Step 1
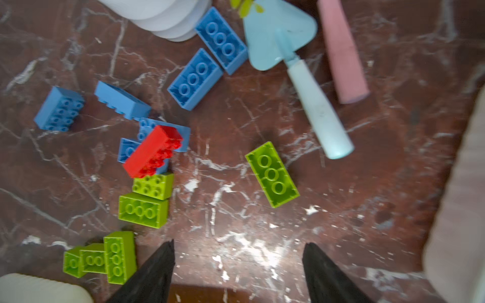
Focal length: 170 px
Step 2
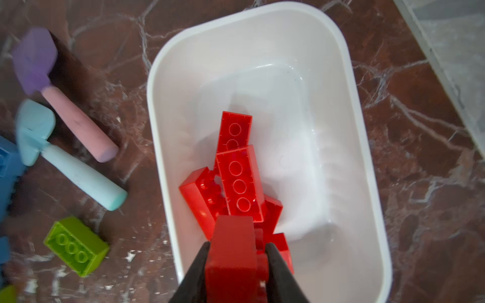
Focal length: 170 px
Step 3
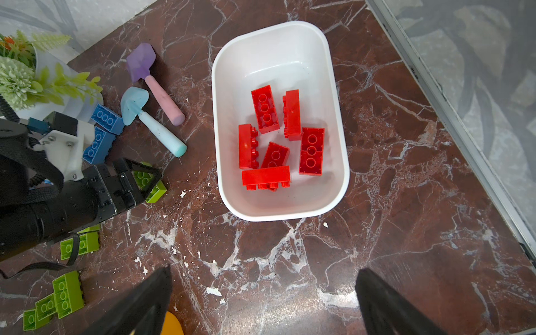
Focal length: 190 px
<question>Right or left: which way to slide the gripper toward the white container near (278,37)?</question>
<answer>right</answer>
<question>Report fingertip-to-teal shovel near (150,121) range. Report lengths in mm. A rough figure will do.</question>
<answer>336</answer>
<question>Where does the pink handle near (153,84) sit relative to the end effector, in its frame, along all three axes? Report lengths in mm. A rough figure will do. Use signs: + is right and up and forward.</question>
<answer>(-192, 60, 313)</answer>
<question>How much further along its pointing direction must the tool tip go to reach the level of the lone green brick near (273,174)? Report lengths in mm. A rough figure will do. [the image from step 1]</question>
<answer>101</answer>
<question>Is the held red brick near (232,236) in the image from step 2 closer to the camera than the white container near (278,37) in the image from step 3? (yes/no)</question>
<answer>yes</answer>
